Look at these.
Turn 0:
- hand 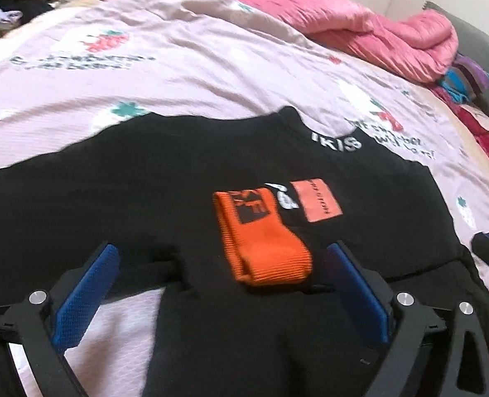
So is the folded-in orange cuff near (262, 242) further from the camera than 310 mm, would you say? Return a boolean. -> False
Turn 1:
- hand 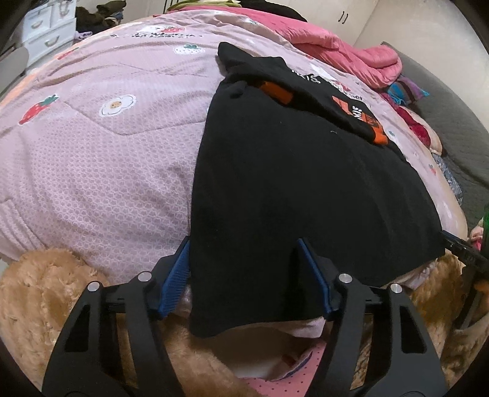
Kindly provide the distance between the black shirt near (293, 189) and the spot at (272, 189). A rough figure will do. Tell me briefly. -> My estimate is 17 mm.
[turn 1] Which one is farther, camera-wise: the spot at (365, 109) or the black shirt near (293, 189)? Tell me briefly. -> the spot at (365, 109)
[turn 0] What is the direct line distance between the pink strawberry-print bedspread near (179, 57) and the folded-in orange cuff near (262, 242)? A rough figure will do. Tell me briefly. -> Best guess: 326 mm.
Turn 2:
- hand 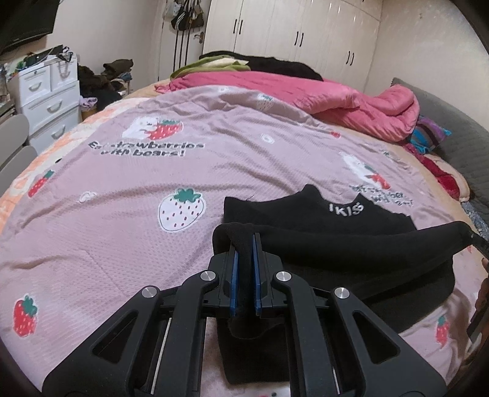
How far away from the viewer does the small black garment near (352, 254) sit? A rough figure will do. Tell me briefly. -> The depth is 138 mm.
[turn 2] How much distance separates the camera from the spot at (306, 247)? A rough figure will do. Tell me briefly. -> Its depth is about 142 mm.
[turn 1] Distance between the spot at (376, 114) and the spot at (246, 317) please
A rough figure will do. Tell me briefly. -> They're about 644 mm apart.
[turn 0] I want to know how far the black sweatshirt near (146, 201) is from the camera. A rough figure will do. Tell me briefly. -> Maybe 176 mm.
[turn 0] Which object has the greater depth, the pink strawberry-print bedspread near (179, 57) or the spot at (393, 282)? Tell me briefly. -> That's the pink strawberry-print bedspread near (179, 57).
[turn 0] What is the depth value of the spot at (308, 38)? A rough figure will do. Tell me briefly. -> Somewhere near 750 mm.
